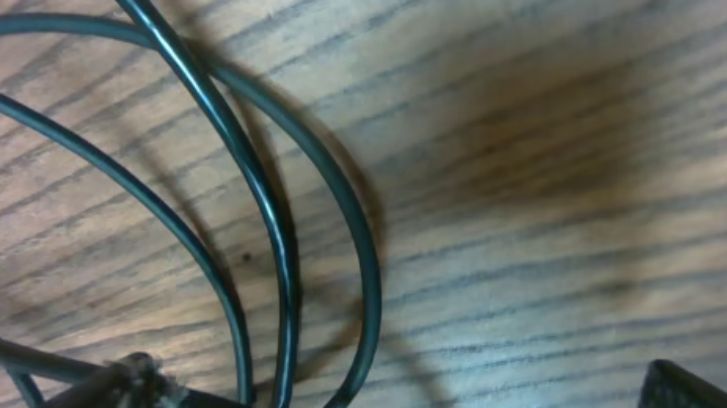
Q1. Give me the range from the camera to the spot at pixel (459, 135). Roughly is fine.
A1. 11 cm

Q2. Camera distance of the spot at pixel (160, 153)? Roughly is fine.
A2. 12 cm

Q3. how far away is the spot at pixel (313, 35) from the camera in this shot
Roughly is fine.
A3. 11 cm

Q4. Straight-line distance, the spot at pixel (160, 153) to the spot at pixel (223, 87)? Roughly is fine.
A4. 2 cm

Q5. what is distance of the spot at pixel (223, 87) to the camera
Roughly is fine.
A5. 11 cm

